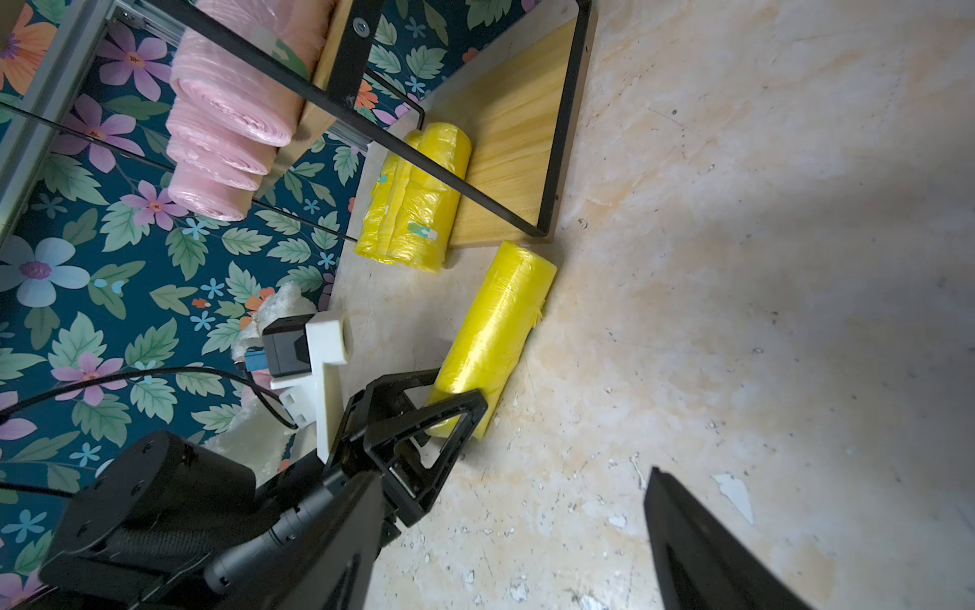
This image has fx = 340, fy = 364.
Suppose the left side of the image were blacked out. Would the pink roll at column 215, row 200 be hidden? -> yes
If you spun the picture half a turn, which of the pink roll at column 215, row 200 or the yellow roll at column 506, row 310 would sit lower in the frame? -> the pink roll
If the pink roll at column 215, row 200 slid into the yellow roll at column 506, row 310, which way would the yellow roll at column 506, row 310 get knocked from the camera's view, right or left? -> right
